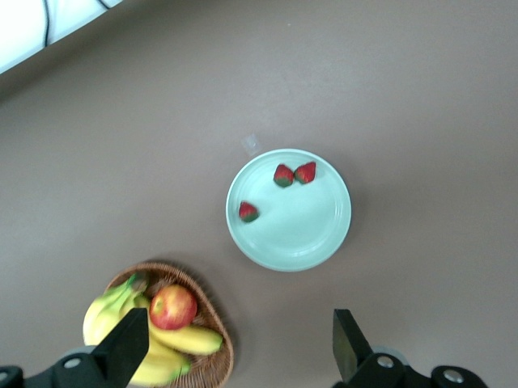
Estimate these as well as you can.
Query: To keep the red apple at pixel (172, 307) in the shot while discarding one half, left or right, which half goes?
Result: right
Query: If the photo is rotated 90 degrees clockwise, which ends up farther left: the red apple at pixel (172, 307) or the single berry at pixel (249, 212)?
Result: the red apple
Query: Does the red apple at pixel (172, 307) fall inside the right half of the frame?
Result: no
